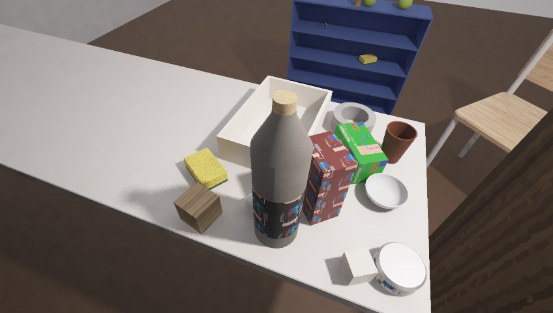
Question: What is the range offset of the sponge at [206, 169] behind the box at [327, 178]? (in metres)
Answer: 0.158

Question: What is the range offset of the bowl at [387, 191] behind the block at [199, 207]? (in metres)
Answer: 0.112

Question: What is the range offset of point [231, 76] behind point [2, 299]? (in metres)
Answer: 1.210

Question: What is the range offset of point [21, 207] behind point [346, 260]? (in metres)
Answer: 0.865

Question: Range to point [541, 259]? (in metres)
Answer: 0.565

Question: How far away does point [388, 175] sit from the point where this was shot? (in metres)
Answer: 0.607

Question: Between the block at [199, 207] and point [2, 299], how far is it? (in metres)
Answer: 1.172

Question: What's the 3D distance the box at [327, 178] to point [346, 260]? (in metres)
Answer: 0.149

